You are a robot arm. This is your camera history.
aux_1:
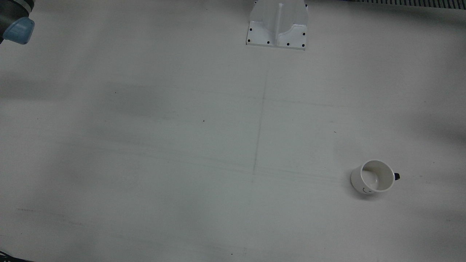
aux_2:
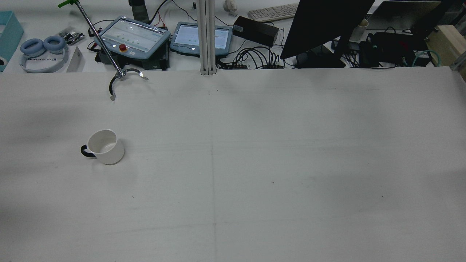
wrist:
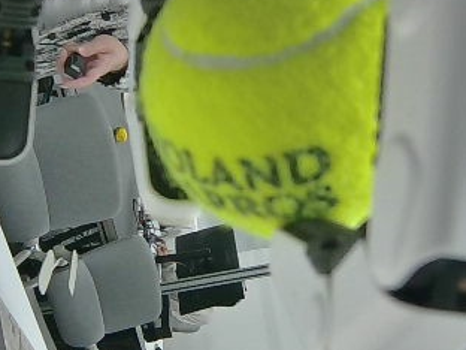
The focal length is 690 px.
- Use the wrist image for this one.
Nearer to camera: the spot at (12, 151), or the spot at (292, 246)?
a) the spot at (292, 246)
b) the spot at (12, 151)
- a
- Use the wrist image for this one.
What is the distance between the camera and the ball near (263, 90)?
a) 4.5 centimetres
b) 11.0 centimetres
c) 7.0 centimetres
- b
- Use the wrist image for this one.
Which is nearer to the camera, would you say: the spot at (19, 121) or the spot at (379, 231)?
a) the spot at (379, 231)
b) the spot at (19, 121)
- a
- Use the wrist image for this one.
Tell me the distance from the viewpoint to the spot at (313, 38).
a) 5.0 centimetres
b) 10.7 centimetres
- b
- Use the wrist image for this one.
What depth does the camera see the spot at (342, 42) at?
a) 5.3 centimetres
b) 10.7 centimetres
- b
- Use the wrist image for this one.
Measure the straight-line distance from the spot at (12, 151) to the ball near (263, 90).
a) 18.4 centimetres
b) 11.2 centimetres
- b
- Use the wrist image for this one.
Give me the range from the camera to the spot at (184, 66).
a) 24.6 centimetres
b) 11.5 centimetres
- b
